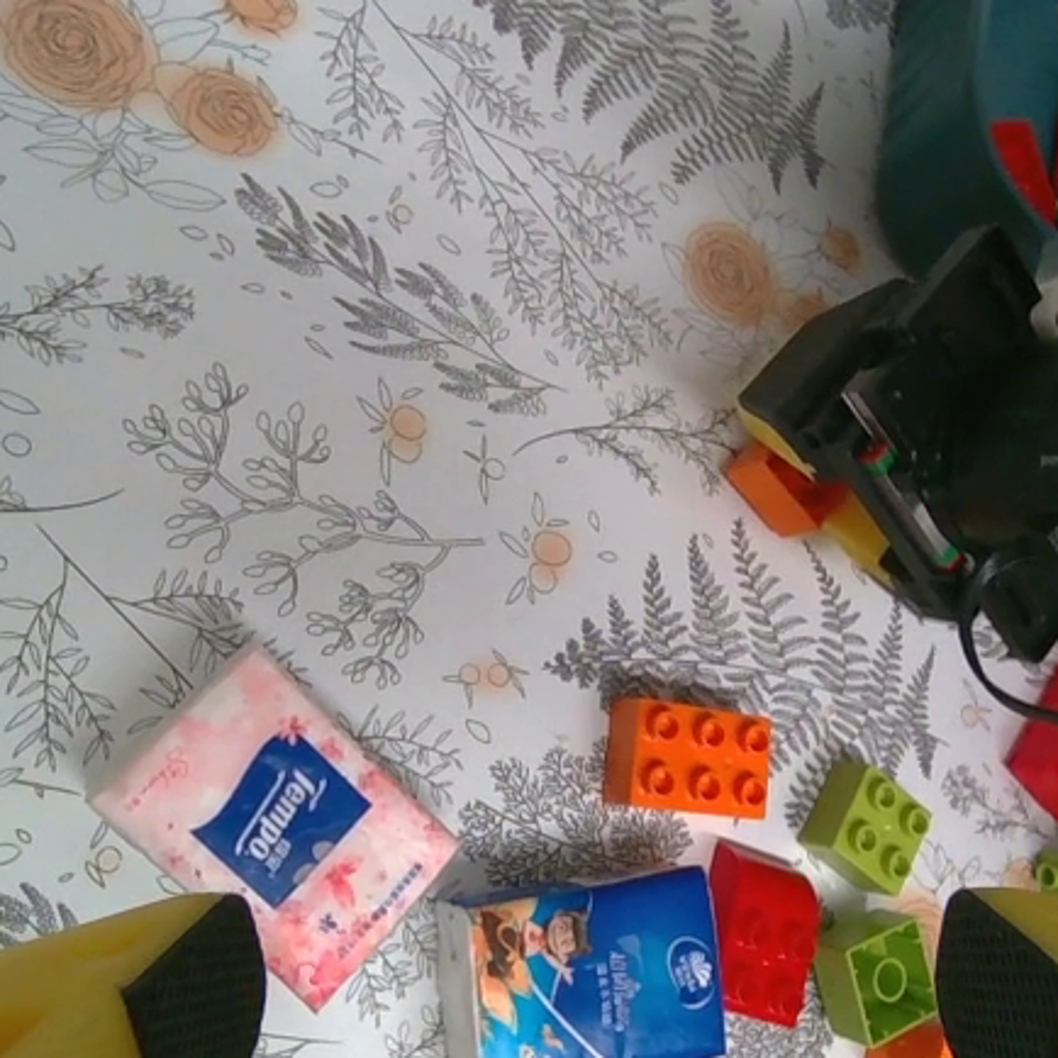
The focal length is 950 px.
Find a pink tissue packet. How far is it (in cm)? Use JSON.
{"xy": [269, 817], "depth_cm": 22.4}
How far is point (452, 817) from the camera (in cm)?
27.1
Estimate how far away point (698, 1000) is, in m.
0.26
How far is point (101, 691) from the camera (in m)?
0.24
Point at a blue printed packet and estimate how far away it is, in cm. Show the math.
Location: (578, 978)
Edge pixels: (442, 1012), (720, 976)
Size in the image = √((720 − 442)² + (1012 − 976)²) = 280 px
Real size ≈ 7.8 cm
Distance = focal length × real size / size in the image = 950 × 7.8 / 280 = 26.5 cm
